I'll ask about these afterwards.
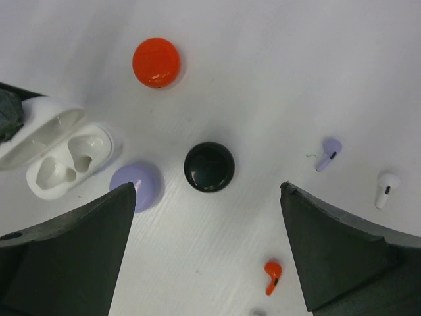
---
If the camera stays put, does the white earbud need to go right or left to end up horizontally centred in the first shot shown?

left

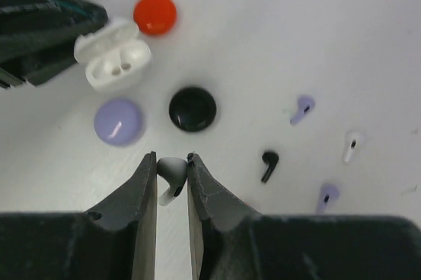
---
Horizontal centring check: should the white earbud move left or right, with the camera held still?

left

